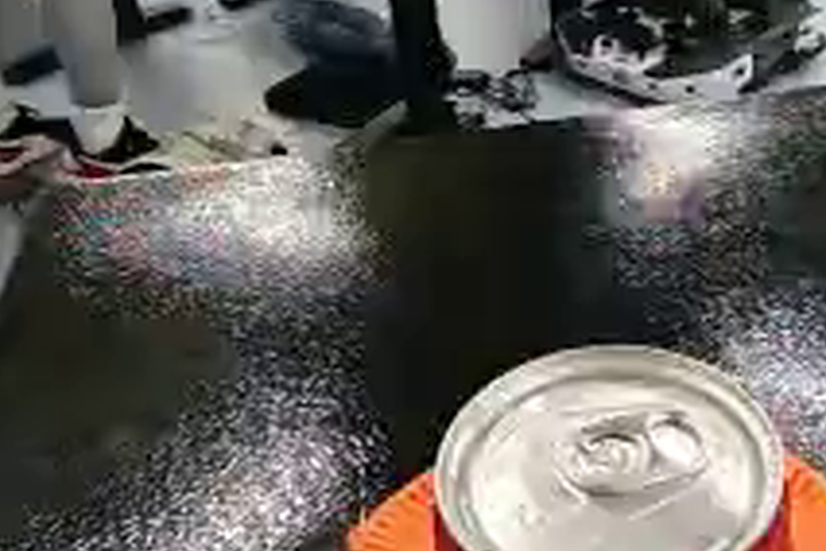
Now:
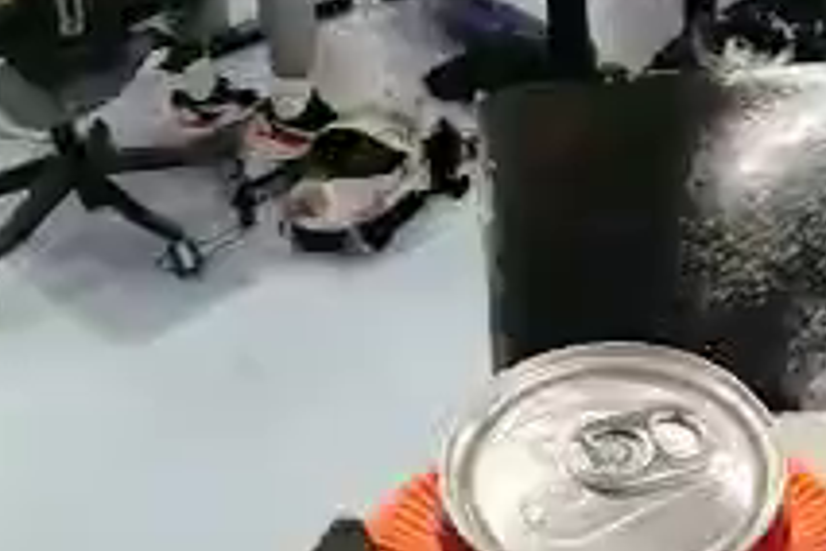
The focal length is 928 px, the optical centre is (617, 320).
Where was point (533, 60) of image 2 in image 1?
[379, 70]
